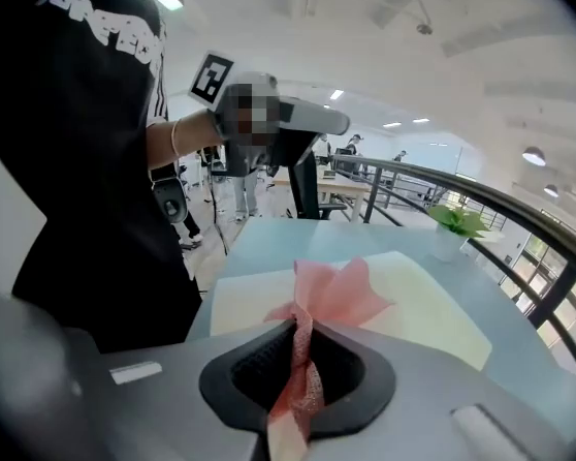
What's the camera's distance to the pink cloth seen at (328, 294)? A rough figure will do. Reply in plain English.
Its depth is about 5 inches.

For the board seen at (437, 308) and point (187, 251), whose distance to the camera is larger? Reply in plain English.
That would be point (187, 251).

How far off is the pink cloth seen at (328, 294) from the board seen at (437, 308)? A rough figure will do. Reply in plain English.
7 inches or so.

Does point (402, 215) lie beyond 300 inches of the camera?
no

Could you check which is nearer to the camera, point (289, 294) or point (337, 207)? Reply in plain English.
Point (289, 294), it seems.

